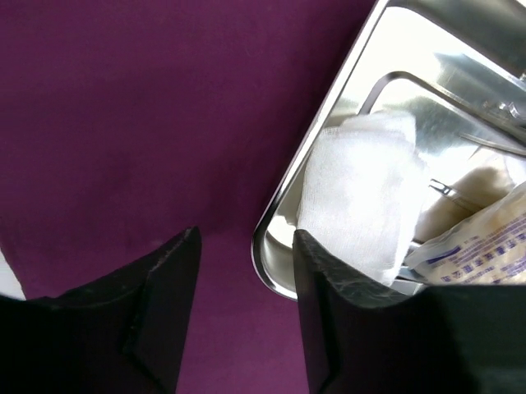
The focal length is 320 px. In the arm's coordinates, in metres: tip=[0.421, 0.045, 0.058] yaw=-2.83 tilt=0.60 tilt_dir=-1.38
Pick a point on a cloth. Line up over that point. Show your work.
Cloth: pixel (366, 182)
Spot straight below the gripper: (242, 209)
Gap right in the image ~ 0.057 m
Gap up in the image ~ 0.024 m
Image right, in the arm's axes = (cos(yaw), sin(yaw)) = (cos(-2.83), sin(-2.83)) = (-0.952, -0.307)
Image up, in the arm's axes = (-sin(yaw), cos(yaw)) = (0.307, -0.952)
Move = gap right * image right + gap up * image up = 0.057 * (-0.952, -0.307) + 0.024 * (0.307, -0.952) = (-0.047, -0.040) m
New position = tip + move = (0.421, 0.045) + (-0.047, -0.040) = (0.374, 0.005) m
Length of the move = sqrt((-0.047)**2 + (-0.040)**2) = 0.062 m
Lined up before the move (within 0.02 m)? 0.062 >= 0.02, so no
